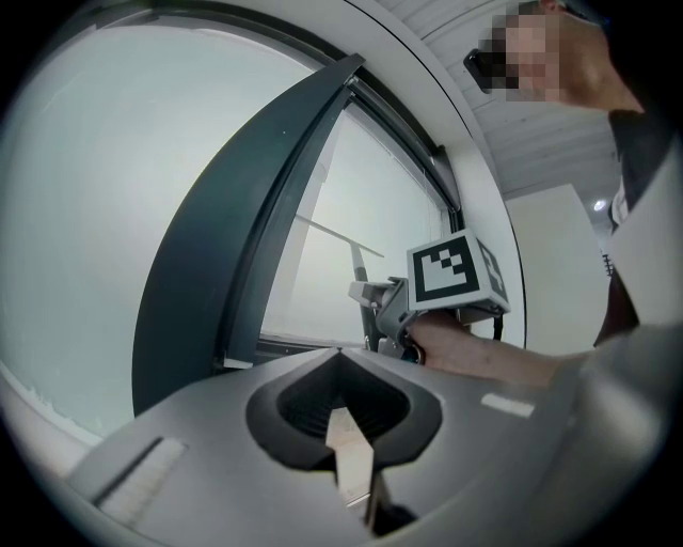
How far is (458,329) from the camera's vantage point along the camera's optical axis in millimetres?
123

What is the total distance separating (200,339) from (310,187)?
0.33 m

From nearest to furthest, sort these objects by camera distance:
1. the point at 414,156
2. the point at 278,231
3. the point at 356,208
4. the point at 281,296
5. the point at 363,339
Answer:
the point at 278,231, the point at 281,296, the point at 363,339, the point at 356,208, the point at 414,156

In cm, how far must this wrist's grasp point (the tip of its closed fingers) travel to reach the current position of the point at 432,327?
7.7

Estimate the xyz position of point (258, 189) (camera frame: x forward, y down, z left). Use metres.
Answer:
(0.149, -0.091, 0.086)

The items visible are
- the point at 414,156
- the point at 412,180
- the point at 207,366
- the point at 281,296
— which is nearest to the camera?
the point at 207,366

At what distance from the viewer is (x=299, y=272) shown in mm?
286

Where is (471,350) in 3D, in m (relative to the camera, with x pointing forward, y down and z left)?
(0.105, 0.063, -0.109)

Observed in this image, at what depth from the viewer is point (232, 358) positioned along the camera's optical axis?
0.14 meters

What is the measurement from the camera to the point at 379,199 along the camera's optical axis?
1.532 feet

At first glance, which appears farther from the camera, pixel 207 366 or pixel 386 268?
pixel 386 268

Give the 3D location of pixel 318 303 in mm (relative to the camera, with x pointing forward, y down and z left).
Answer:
(303, 55, 41)

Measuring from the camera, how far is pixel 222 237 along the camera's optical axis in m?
0.12

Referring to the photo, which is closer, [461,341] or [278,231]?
[461,341]

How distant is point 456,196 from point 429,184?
0.31 metres

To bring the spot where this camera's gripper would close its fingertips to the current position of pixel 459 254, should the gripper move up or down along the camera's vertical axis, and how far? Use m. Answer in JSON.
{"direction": "up", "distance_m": 0.070}

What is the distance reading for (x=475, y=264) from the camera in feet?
0.33

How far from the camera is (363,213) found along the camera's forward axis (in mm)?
412

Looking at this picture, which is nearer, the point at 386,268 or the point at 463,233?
the point at 463,233

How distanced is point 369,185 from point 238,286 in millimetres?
457

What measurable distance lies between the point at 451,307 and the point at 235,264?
7.38 inches

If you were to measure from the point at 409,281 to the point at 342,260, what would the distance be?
223 millimetres

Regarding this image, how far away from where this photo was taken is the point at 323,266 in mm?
320

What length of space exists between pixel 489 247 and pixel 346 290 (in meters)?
0.80

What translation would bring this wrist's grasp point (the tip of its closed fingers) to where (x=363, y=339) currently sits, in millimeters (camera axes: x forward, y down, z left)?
(248, 95, -46)

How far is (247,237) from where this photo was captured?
140 millimetres

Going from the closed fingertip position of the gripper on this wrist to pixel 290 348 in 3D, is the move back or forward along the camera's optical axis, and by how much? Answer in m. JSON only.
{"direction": "forward", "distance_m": 0.092}
